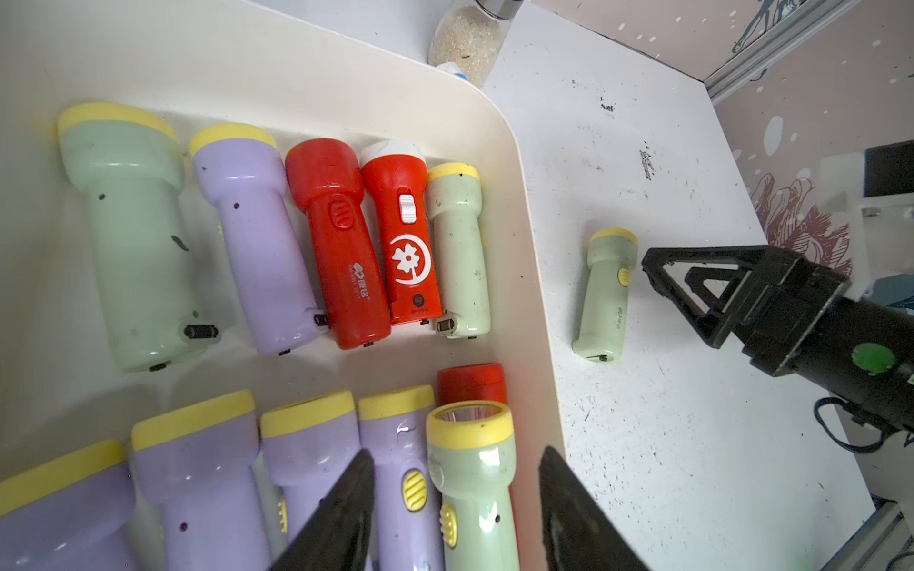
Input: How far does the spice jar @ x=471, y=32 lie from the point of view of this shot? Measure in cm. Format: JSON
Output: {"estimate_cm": 27.7}
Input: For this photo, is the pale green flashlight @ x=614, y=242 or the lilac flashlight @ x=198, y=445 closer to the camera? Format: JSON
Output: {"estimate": "lilac flashlight"}
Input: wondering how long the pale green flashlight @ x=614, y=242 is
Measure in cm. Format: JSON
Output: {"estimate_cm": 12.3}
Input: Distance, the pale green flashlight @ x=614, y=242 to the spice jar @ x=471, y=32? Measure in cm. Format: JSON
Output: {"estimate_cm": 21.9}
